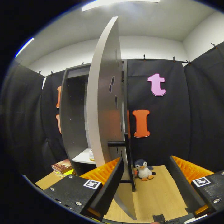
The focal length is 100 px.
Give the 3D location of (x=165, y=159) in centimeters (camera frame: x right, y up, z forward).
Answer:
(52.7, -59.2, 86.9)

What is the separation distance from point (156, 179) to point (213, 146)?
0.594 meters

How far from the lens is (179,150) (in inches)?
32.63

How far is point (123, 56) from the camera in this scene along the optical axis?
1077mm

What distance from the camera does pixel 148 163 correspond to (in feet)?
3.013

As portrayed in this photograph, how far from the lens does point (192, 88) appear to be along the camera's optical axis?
2.643ft

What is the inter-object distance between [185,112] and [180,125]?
0.167 meters

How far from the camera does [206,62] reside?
1.753ft

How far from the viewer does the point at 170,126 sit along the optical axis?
882 mm

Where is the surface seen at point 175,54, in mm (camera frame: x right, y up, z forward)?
(753, 930, 960)

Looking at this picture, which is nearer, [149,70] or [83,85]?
[83,85]

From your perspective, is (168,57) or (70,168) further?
(168,57)

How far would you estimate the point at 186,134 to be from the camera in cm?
81.8

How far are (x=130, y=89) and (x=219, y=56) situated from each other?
960 millimetres

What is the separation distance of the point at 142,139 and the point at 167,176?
494 millimetres

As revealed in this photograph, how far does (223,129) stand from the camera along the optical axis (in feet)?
1.319

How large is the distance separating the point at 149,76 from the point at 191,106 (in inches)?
23.58

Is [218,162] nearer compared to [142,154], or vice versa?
[218,162]

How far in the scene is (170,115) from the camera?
88.8 centimetres

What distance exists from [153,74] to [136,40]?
0.726m

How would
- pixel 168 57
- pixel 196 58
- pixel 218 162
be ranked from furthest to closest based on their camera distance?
pixel 168 57 > pixel 196 58 > pixel 218 162

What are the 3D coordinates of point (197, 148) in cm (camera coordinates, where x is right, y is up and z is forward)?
(82.5, -43.1, 69.0)

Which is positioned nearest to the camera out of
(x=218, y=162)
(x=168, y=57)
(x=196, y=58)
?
(x=218, y=162)
